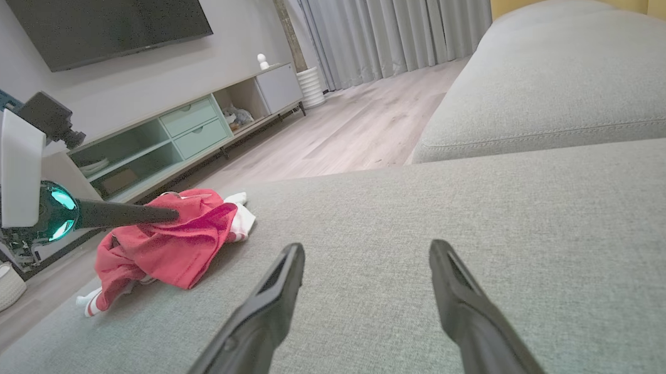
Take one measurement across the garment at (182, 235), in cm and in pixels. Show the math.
Real size ≈ 21.0 cm
Edge pixels: (86, 308), (240, 192)
Size in the image = sqrt((240 - 86)^2 + (308 - 192)^2) = 193 px
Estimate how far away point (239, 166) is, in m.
2.153
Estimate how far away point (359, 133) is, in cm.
195.5
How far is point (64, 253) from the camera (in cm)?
171.5
